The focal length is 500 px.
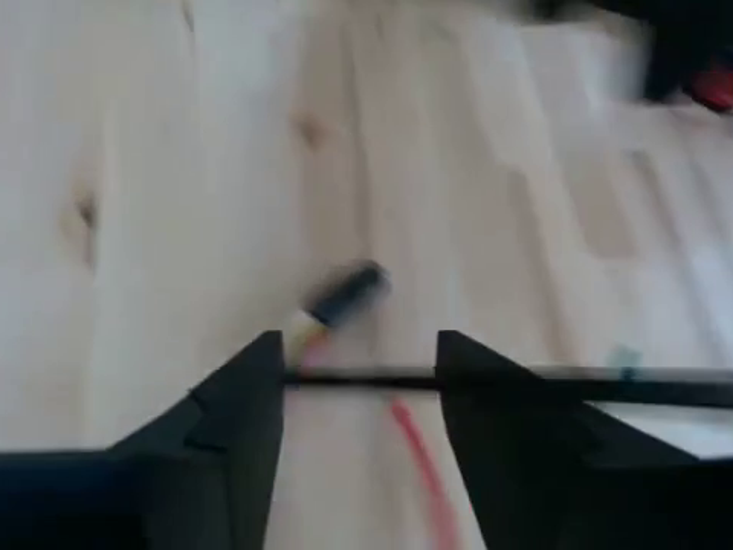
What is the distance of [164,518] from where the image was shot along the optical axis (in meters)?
0.038

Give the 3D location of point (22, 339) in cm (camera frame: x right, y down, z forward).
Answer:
(-13.2, 2.5, 17.8)

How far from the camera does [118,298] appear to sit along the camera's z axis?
7.74 inches

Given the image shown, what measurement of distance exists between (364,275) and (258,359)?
157 millimetres

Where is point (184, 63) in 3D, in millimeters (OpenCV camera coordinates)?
(-97, -113, 254)

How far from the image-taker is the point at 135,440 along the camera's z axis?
58mm

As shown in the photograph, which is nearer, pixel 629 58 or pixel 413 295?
pixel 413 295

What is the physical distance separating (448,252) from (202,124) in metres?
0.143

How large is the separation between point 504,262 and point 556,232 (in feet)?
0.154

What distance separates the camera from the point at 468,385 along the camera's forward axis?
0.299ft

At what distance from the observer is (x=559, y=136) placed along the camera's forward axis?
0.339 meters

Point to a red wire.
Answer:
(417, 443)

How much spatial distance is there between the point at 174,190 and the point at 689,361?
299mm

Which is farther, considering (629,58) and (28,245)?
(629,58)

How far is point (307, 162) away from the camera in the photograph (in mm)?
258

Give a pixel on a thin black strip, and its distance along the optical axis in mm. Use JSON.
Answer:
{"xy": [631, 388], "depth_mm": 277}

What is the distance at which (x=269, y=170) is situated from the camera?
247 mm

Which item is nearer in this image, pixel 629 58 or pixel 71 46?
pixel 71 46

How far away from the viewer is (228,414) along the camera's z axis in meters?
0.066
